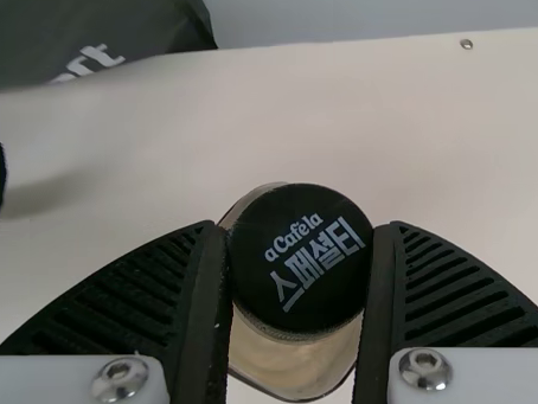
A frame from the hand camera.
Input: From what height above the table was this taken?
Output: Approximately 323 mm
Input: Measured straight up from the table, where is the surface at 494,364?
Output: Approximately 257 mm
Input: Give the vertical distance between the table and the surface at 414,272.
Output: Approximately 229 mm
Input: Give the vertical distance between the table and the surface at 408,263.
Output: Approximately 226 mm
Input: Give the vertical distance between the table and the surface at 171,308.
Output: Approximately 228 mm
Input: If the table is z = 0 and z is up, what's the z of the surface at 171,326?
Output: Approximately 232 mm
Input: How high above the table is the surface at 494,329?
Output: Approximately 244 mm
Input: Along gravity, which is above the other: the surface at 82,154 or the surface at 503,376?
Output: The surface at 503,376
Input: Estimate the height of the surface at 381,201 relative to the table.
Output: Approximately 0 mm
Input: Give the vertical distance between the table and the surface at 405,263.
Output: Approximately 228 mm
